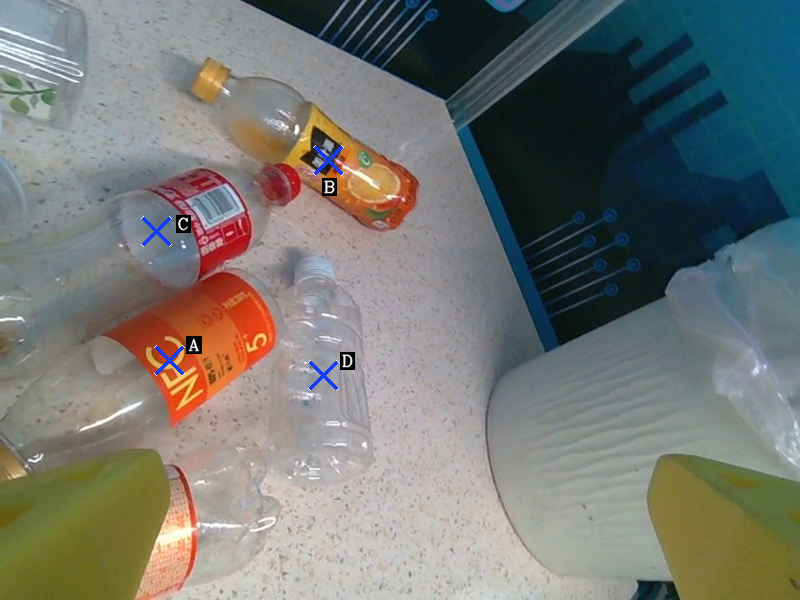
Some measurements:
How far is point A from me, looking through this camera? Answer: About 23.2 cm from the camera.
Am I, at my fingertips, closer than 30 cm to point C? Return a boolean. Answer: true
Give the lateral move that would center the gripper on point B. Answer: I'd say 6.7 cm to the left.
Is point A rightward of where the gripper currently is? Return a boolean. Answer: false
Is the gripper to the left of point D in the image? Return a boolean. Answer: false
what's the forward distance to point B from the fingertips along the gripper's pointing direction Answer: Something like 34.1 cm.
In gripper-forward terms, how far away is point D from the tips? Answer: Estimated 16.9 cm.
